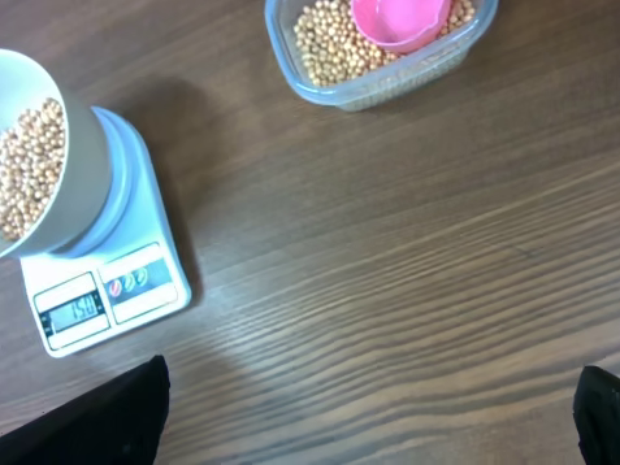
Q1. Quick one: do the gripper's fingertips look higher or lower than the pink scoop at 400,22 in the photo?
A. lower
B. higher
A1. A

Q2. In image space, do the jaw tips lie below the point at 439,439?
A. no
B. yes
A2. A

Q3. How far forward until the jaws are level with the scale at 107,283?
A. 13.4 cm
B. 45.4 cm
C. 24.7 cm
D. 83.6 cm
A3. C

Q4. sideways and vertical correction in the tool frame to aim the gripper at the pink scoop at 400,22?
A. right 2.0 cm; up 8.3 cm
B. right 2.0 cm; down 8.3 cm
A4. A

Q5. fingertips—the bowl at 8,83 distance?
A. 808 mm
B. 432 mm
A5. B

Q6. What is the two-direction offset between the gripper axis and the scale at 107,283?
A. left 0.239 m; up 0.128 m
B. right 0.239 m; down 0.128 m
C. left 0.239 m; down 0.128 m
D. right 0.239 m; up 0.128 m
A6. C

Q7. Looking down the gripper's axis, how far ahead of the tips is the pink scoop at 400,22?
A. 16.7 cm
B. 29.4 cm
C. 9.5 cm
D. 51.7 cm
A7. B

